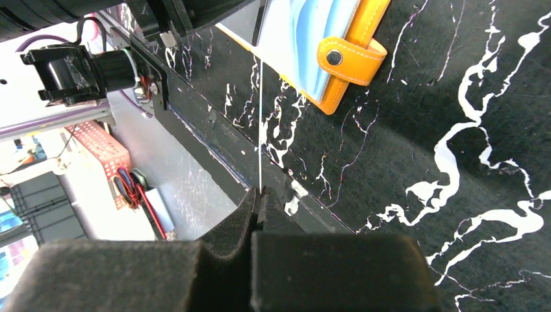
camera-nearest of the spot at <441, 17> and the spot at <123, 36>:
the spot at <441, 17>
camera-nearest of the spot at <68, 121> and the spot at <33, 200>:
the spot at <68, 121>
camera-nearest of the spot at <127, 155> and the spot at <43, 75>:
the spot at <43, 75>
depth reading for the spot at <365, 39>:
17 centimeters
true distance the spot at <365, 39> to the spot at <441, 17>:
4 centimeters
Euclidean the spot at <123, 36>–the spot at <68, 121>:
38 centimeters
